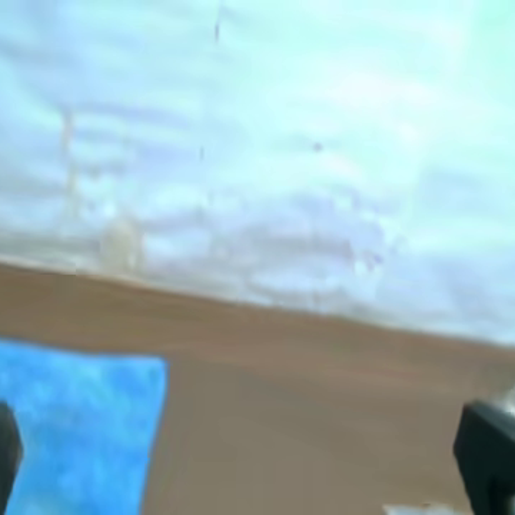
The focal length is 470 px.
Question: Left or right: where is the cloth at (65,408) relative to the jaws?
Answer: Left.

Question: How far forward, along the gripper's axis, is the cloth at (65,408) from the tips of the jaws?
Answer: 275 mm.

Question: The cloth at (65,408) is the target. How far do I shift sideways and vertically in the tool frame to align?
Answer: Left by 184 mm, down by 276 mm.

